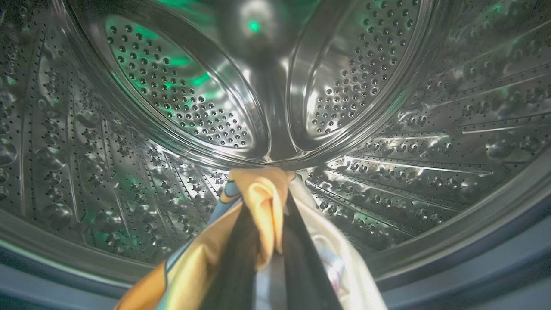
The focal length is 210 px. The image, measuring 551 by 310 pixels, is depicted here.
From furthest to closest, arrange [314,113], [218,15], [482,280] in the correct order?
1. [314,113]
2. [218,15]
3. [482,280]

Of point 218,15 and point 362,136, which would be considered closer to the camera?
point 218,15

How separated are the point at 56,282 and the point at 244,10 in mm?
317

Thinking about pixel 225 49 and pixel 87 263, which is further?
pixel 225 49

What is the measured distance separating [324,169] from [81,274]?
14.06 inches

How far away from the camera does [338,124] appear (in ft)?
1.26

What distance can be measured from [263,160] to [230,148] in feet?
0.23

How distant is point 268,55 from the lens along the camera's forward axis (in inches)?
11.54

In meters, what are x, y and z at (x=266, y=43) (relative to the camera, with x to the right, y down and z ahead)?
(-0.013, -0.168, 0.284)

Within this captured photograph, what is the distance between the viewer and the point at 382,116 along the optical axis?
353 millimetres

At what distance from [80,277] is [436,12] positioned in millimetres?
454

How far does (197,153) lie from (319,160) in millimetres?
235

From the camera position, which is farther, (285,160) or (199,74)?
(285,160)

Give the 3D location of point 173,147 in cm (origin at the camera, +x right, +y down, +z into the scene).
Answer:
(-18.2, -3.6, 37.3)

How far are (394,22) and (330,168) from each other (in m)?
0.24

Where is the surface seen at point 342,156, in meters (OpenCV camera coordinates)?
(0.123, -0.019, 0.391)

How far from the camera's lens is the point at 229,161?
40.7 cm

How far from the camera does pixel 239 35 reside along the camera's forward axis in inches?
11.05

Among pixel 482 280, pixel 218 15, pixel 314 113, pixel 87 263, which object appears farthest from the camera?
pixel 314 113

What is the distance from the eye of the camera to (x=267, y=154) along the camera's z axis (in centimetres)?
41.6

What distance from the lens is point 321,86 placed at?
33.9cm

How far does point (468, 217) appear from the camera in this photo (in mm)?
137

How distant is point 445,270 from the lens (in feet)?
0.42
